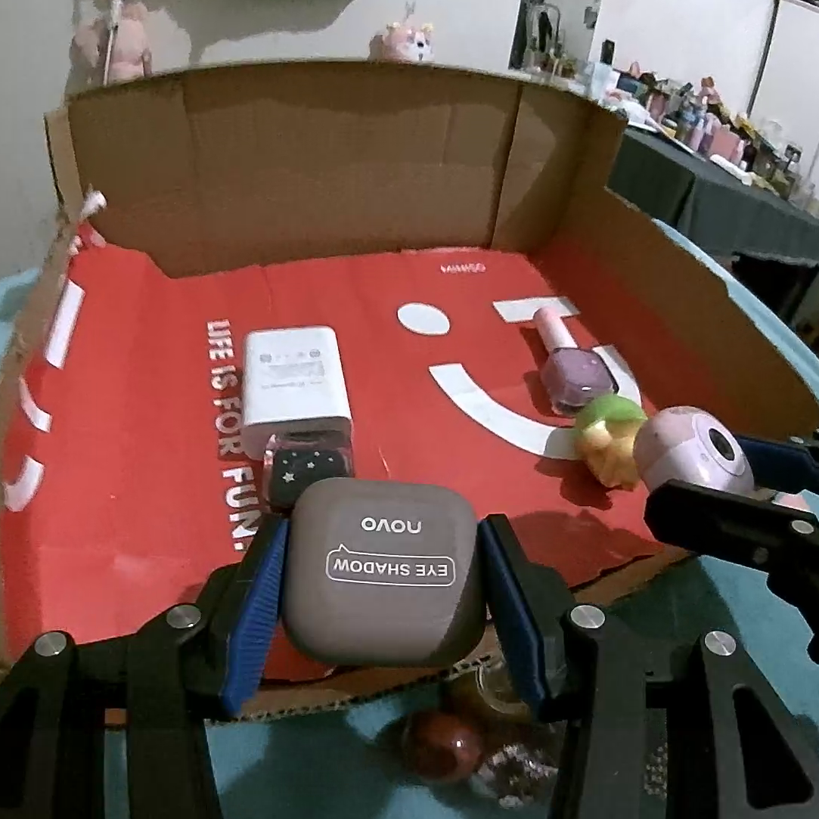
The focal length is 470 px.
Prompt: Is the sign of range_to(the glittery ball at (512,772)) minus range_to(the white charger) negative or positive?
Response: Negative.

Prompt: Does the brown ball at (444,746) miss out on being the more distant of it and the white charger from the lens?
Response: Yes.

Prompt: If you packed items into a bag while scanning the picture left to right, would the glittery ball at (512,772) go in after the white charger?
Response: Yes.

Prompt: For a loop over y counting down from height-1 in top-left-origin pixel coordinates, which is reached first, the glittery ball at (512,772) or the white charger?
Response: The glittery ball.

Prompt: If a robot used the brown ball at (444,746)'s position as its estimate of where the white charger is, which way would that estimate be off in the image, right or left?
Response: Right.

